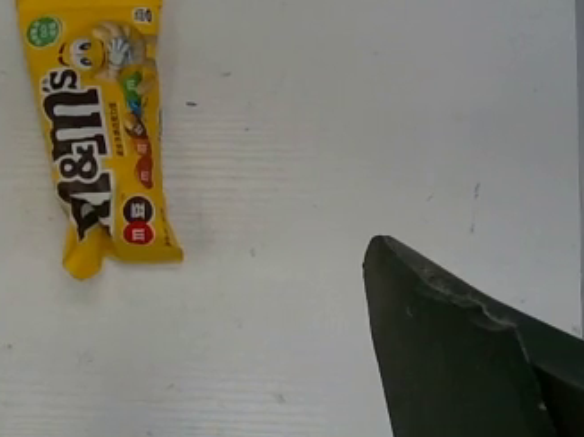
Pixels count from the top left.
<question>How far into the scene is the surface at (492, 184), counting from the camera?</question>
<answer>Roughly 34.6cm.</answer>
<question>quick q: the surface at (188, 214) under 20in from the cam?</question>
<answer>yes</answer>
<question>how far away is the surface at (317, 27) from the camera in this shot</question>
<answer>The depth is 33.1cm.</answer>
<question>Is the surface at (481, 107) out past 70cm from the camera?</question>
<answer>no</answer>
